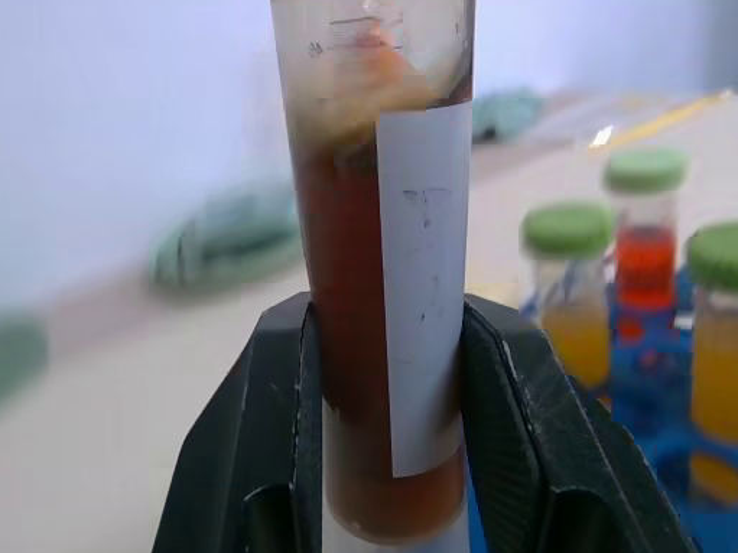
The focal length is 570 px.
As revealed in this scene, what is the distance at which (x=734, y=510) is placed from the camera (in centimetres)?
20.4

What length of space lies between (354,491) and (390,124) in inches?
2.30

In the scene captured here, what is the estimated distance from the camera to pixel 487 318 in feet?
0.27

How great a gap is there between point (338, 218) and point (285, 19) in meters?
0.03

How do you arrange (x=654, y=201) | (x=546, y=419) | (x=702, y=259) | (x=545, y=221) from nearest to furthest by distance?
1. (x=546, y=419)
2. (x=702, y=259)
3. (x=545, y=221)
4. (x=654, y=201)

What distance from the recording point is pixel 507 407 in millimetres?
67

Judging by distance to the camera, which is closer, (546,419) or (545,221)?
(546,419)

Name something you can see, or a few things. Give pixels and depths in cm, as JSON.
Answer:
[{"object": "brown test tube", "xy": [377, 260], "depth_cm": 7.5}, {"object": "white label", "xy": [428, 289], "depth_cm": 7.7}]

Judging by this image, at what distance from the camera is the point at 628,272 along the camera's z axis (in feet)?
0.97

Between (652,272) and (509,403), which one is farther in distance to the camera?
(652,272)

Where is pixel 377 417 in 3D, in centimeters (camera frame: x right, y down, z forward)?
(0.1, 2.1, 8.4)

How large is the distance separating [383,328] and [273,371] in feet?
0.05

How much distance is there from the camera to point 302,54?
0.07 meters

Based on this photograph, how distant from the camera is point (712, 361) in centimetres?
20.1

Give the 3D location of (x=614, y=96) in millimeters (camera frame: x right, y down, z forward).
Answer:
(360, -266, 845)

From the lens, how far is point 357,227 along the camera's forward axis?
2.90 inches

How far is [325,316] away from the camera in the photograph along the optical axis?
8.3 cm
